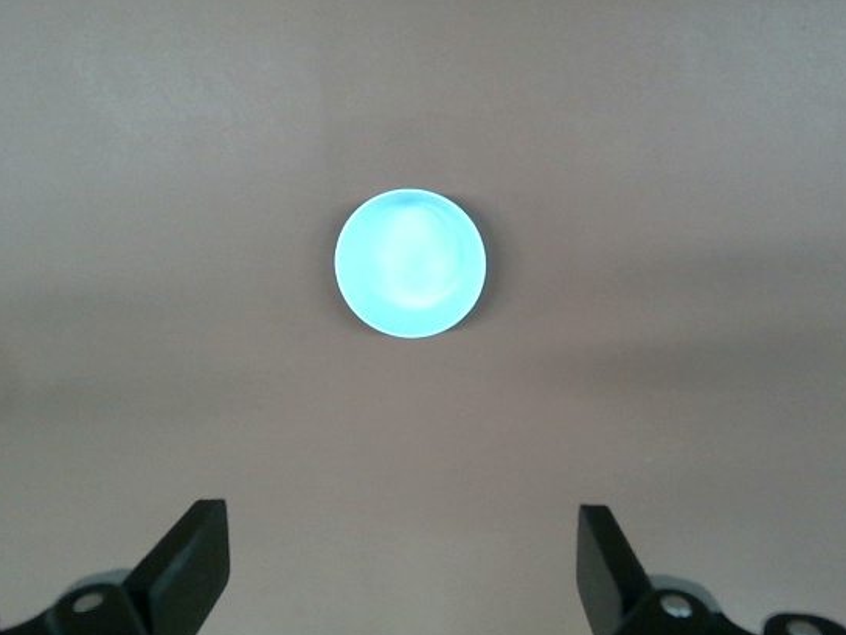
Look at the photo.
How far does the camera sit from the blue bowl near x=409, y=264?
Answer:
51.9 cm from the camera.
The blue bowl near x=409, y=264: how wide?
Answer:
Approximately 12.4 cm.
